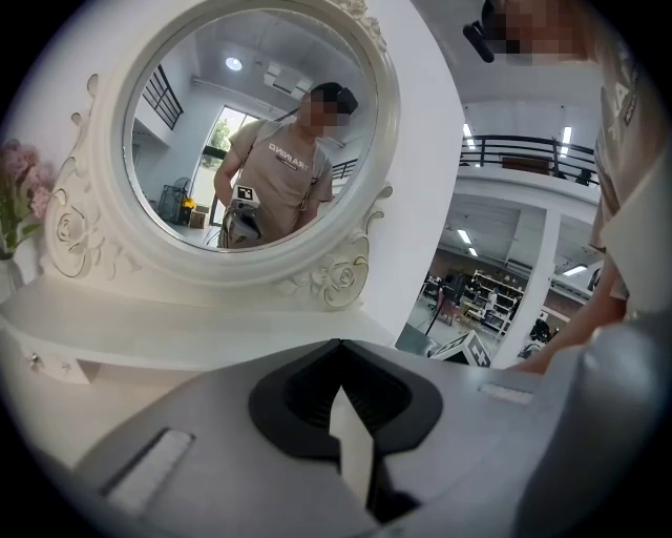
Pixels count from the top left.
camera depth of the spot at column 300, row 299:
12.4 in
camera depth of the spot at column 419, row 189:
18.0 in
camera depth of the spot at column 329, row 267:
12.6 in
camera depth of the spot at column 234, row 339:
7.5 in
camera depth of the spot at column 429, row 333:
106.4 in
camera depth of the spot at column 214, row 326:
7.7 in
